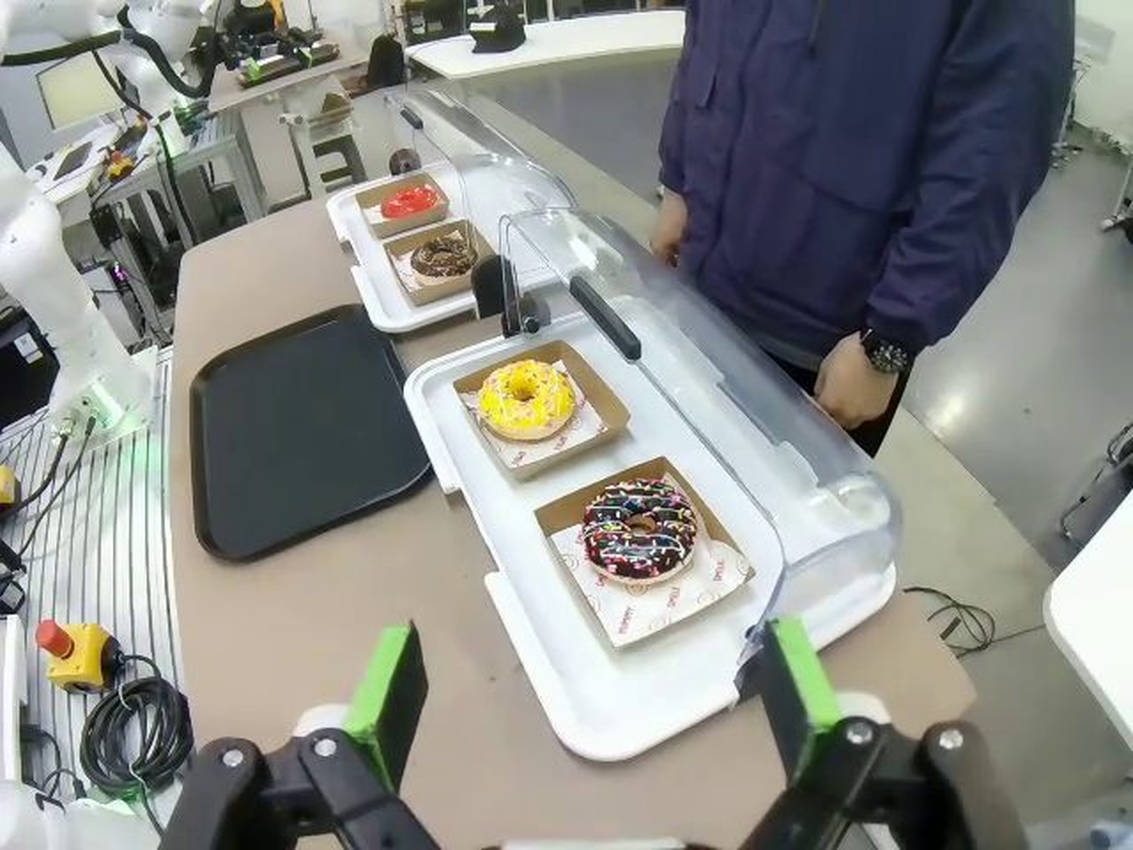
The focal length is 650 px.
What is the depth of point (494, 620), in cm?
50.2
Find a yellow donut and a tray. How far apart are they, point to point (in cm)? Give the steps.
Yellow donut: pixel (524, 397), depth ≈ 64.2 cm
Tray: pixel (305, 443), depth ≈ 68.6 cm
Offset across the image ≈ 25.3 cm
Depth offset = 68.6 - 64.2 = 4.4 cm
Total distance = sqrt(offset across the image^2 + depth offset^2) = sqrt(25.3^2 + 4.4^2) = 25.7 cm
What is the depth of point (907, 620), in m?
0.432
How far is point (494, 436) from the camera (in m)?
0.619
